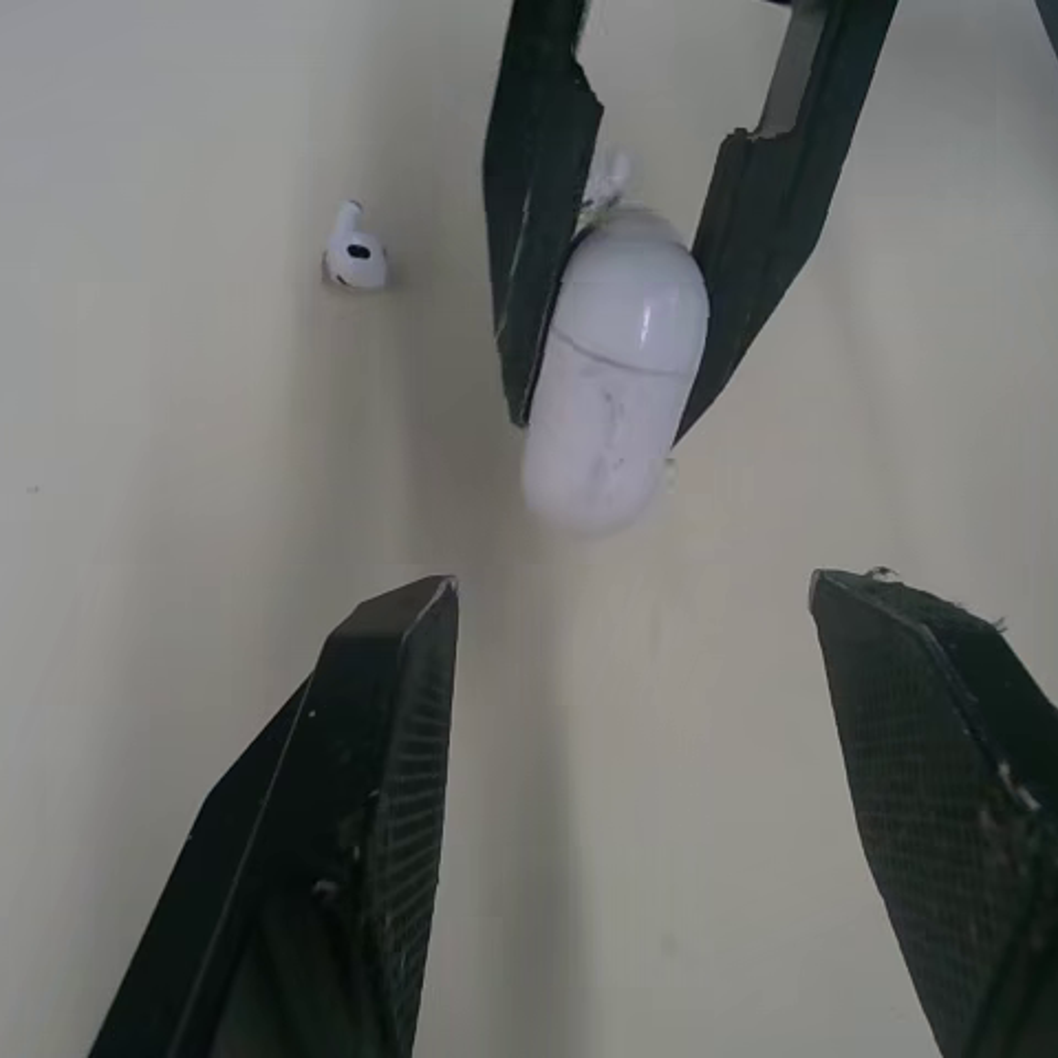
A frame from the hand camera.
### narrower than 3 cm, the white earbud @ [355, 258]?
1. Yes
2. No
1.

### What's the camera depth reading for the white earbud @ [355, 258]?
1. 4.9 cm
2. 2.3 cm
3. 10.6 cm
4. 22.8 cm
4.

